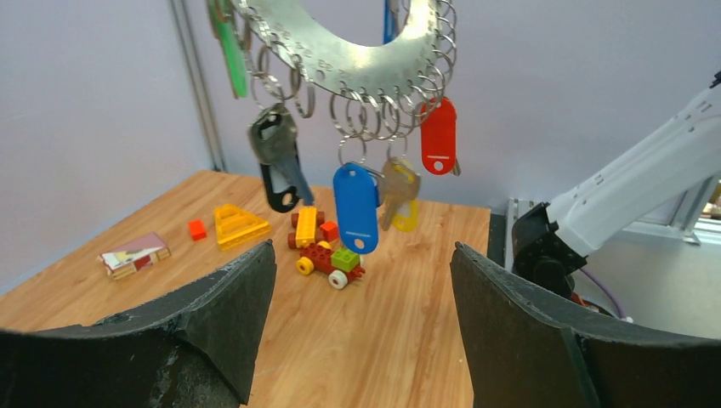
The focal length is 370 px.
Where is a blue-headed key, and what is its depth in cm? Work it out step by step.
Position in the image: (354, 186)
Edge pixels: (336, 210), (376, 206)
Span in the image = sqrt((376 - 336)**2 + (210 - 206)**2) = 40 px
Physical span ~ 2.1 cm
Distance from the camera = focal length * physical span / span in the image = 370 * 2.1 / 40 = 19.4 cm
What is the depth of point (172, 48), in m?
0.800
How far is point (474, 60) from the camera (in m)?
0.662
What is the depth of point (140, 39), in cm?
72.8
